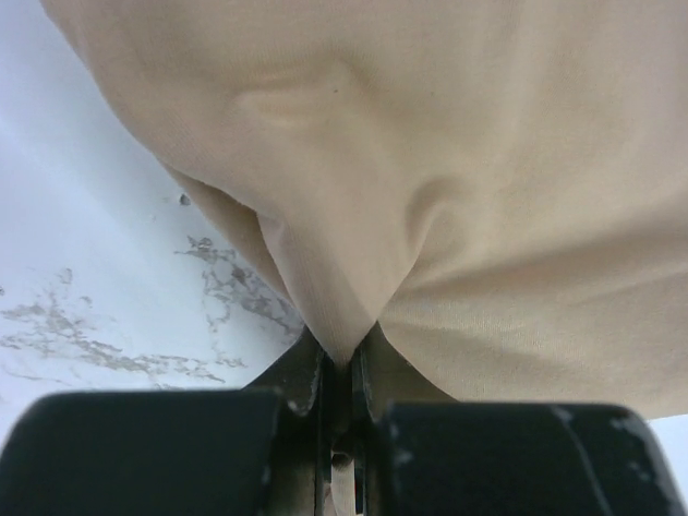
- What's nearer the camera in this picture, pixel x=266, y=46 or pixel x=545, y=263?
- pixel x=266, y=46
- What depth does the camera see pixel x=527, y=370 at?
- 0.173 meters
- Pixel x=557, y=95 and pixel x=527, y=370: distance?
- 0.106 meters
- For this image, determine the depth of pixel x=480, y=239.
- 0.153 meters
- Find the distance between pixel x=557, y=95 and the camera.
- 0.141 meters
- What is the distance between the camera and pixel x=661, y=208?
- 0.157 meters
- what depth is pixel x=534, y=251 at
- 0.158 meters
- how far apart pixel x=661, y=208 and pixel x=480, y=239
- 0.071 meters
